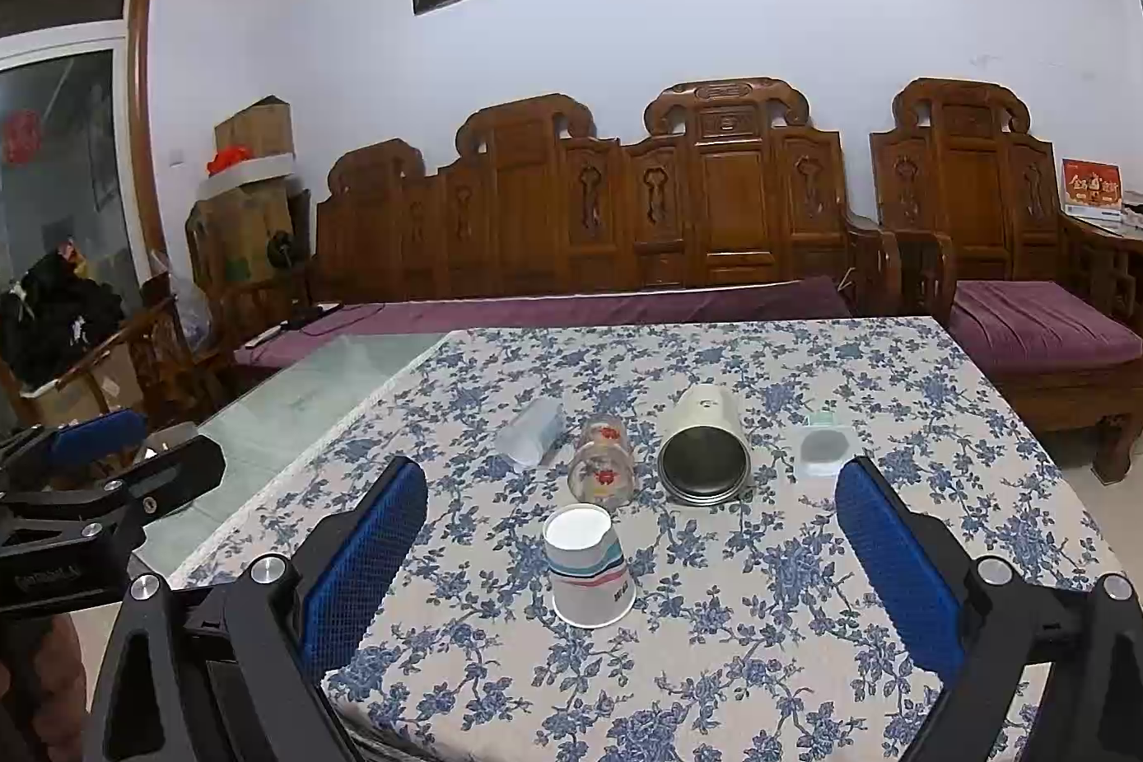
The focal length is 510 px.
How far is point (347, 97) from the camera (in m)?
1.789
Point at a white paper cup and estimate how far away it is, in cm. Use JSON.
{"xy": [585, 560], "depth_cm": 33.3}
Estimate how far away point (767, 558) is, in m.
0.400
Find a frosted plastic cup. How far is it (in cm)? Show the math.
Pixel: (540, 423)
Edges: (510, 460), (555, 397)
Apparent size = √((555 - 510)² + (460 - 397)²) = 77 px
Real size ≈ 9.6 cm
Depth = focal length × real size / apparent size = 510 × 9.6 / 77 = 63.6 cm
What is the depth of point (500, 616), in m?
0.363
